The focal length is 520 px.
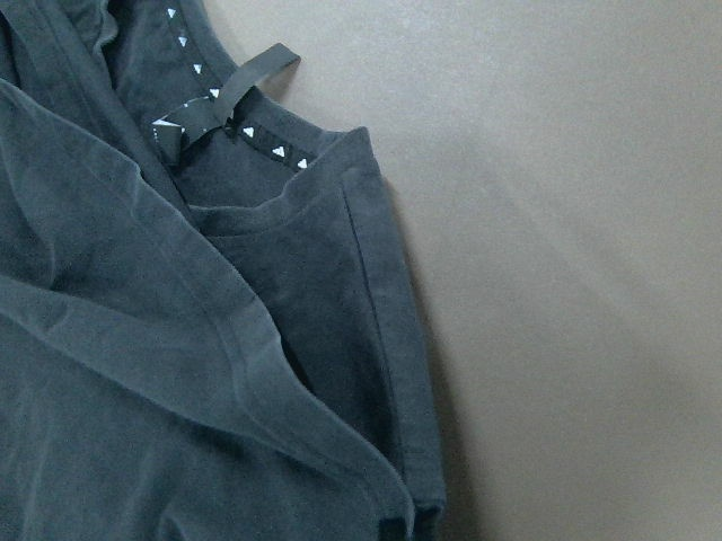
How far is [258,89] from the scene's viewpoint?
0.886 feet

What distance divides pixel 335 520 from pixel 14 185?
0.221m

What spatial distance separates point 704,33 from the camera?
215 mm

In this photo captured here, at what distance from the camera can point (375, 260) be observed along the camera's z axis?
23.4 centimetres

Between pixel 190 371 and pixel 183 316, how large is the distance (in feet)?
0.088

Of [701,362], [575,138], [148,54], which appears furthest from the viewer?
[148,54]

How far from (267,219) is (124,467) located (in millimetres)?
129

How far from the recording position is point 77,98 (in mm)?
284

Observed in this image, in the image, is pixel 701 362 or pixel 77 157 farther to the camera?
pixel 77 157

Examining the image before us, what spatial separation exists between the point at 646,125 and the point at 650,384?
0.348 ft

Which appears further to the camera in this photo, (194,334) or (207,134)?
(207,134)

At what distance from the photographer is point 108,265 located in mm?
247

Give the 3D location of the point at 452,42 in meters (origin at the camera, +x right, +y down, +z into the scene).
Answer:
(0.043, -0.107, 0.247)

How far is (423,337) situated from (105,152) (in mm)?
177

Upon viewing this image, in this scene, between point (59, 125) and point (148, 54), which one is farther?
point (148, 54)

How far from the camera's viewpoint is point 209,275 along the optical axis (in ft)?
0.772

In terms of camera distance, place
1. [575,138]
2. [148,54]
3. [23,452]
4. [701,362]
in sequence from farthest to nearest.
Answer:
[148,54]
[23,452]
[575,138]
[701,362]

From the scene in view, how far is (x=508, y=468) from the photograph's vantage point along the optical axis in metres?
0.215

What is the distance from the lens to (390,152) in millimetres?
248

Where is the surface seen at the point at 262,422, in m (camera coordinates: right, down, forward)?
(-0.039, 0.060, 0.205)

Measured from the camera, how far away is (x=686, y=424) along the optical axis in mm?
198

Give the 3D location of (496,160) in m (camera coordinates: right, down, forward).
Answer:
(0.060, -0.048, 0.233)

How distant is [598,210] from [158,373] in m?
0.198
